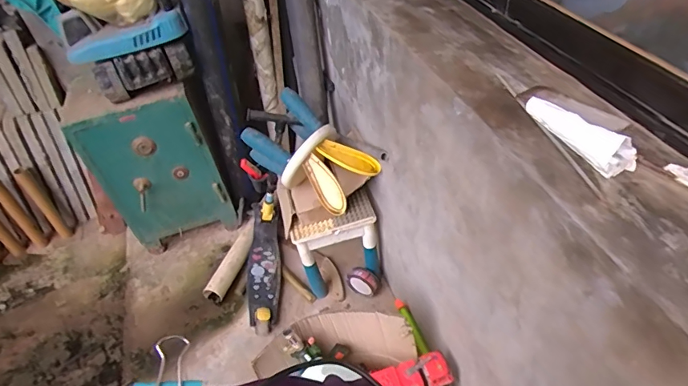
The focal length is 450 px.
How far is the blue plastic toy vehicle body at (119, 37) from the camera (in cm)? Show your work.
Edge pixels: (66, 53), (185, 21)
Actual size ≈ 39.0 cm
Apparent size = √((185 − 66)² + (53 − 21)²) = 123 px
Distance = focal length × actual size ÷ apparent size = 450 × 39.0 ÷ 123 = 142.7 cm
